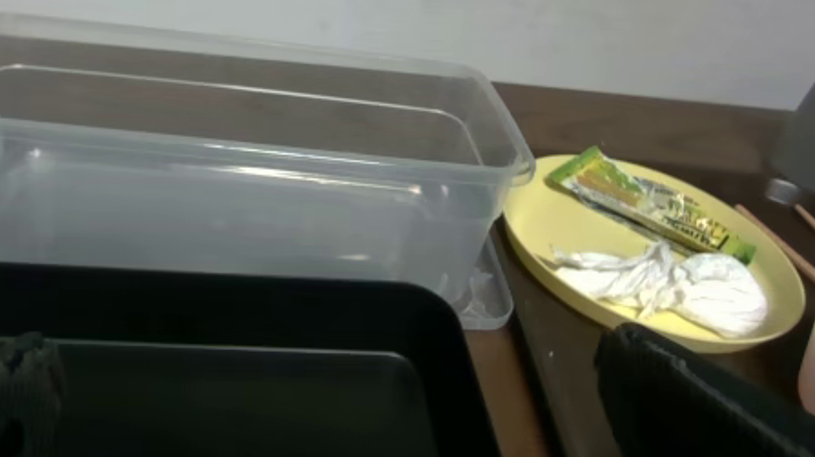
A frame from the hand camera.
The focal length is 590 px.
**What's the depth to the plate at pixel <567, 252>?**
roughly 0.392 meters

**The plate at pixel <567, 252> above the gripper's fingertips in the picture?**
yes

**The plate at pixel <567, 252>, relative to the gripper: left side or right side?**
right

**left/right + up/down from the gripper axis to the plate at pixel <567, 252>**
0.161 meters right; 0.160 meters down

